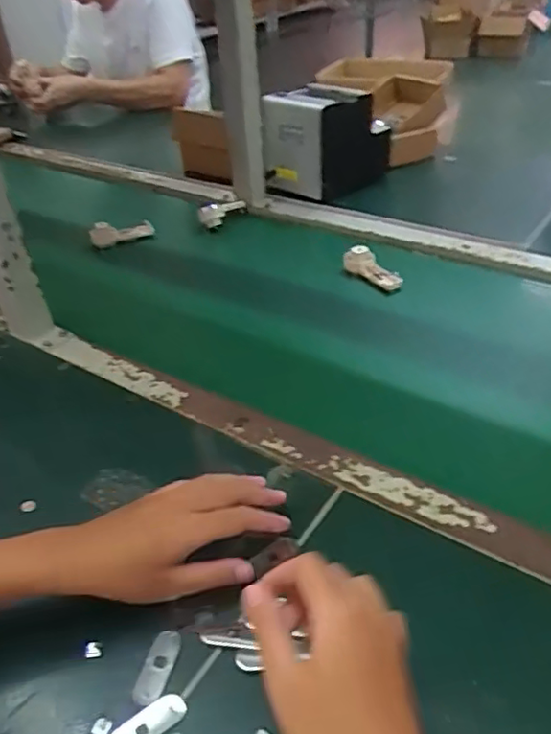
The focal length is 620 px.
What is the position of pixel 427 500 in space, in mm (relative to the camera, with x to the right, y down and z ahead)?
(124, 109, 500)

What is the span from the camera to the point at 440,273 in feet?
2.716

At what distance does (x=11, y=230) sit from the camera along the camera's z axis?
66.2cm

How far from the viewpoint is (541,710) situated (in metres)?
0.370

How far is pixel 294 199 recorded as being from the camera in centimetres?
99.3

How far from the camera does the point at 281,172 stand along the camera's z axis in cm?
103.0

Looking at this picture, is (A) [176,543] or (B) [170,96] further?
(B) [170,96]

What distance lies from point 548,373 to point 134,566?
460 millimetres

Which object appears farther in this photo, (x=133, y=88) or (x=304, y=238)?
(x=133, y=88)

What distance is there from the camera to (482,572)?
434mm

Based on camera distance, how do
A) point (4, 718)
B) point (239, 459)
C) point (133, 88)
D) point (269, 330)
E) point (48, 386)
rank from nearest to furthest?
point (4, 718), point (239, 459), point (48, 386), point (269, 330), point (133, 88)

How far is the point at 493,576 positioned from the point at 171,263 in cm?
64.1

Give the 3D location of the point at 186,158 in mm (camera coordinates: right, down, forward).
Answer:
(-164, -383, 1138)

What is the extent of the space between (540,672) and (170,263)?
70.2cm

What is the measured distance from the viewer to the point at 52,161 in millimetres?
1239

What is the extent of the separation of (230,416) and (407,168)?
0.729 m

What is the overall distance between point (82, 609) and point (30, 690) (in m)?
0.057

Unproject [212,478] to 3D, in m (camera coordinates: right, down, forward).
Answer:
(-0.049, 0.087, 0.477)

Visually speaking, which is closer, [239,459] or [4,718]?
[4,718]

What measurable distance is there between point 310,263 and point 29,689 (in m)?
0.618

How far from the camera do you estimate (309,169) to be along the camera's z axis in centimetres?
104.2

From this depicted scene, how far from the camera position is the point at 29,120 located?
1524 mm

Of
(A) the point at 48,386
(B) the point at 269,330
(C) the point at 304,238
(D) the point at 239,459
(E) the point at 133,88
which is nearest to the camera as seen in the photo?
(D) the point at 239,459
